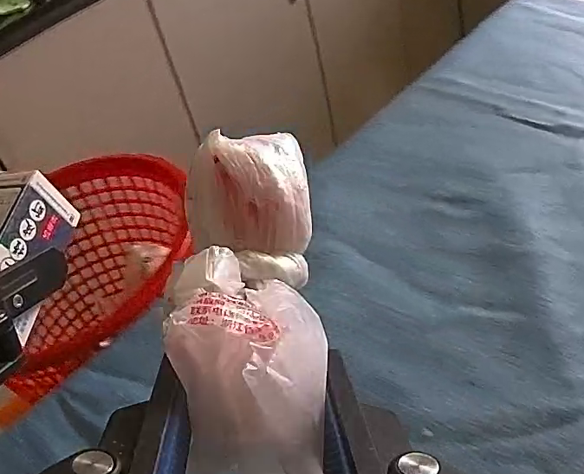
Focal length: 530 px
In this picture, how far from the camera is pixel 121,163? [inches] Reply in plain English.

The camera's distance to pixel 121,163 comes out to 15.7 inches.

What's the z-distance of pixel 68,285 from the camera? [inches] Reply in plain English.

The camera sees pixel 68,285 at a depth of 17.3 inches.

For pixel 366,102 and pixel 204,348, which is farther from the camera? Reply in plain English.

Out of pixel 366,102 and pixel 204,348, the one further from the camera is pixel 366,102.

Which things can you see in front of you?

I can see a tied plastic bag, a red mesh basket, a small box, a blue cloth and pale cabinet doors.

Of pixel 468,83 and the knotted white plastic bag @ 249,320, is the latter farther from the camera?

No

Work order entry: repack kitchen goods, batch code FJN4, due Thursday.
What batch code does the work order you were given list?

The work order lists batch code FJN4.

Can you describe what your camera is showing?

A knotted, whitish plastic bag with red printing is at my gripper, above a blue cloth and next to a red basket with a small box by it.

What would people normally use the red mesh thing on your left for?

Holding or carrying small items

